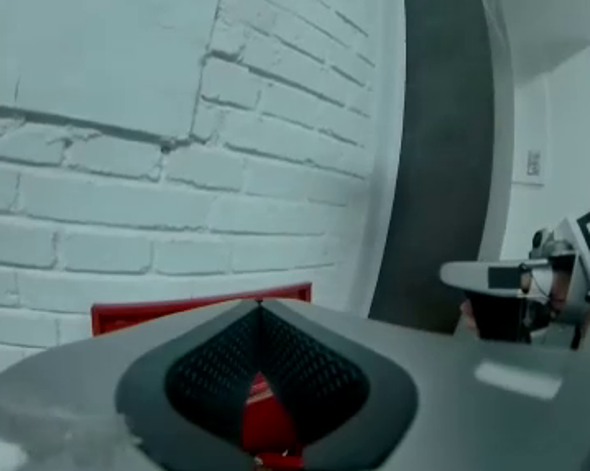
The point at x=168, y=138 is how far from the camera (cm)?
26 cm
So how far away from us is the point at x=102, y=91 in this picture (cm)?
19 cm
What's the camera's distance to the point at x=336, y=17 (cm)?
36 cm
